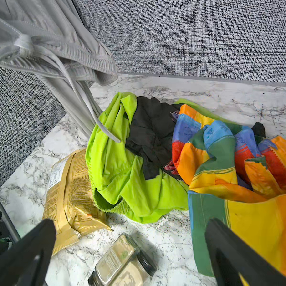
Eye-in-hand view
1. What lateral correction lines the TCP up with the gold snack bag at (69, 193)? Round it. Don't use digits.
fifteen centimetres to the left
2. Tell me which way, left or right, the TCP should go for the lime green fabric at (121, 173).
left
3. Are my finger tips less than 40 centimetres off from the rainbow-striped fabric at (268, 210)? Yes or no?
yes
